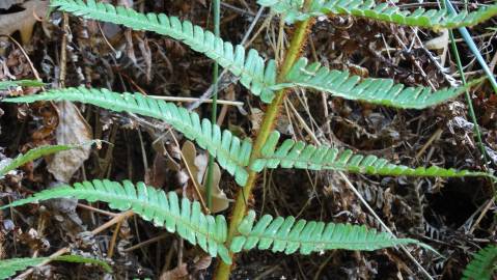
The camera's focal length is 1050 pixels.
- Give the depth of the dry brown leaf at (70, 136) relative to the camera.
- 56 cm
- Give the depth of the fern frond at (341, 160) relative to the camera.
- 41 cm
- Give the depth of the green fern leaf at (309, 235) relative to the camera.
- 41 cm
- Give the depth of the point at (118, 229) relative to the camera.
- 55 cm
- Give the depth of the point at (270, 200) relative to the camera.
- 60 cm
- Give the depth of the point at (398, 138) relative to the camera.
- 59 cm
